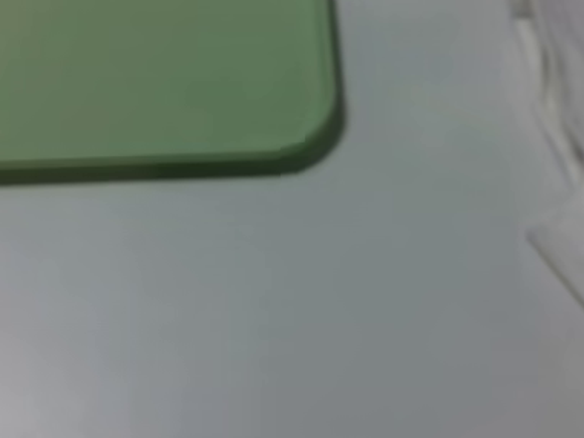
How far does the camera sit from the spot at column 547, row 245? (Unit: mm)
Answer: 398
Depth-wise, the spot at column 45, row 118 or the spot at column 32, row 406: which comes first?
Answer: spot at column 32, row 406
Distance, the spot at column 45, row 118 to the spot at column 403, row 336? (Unit: mm)
Answer: 186
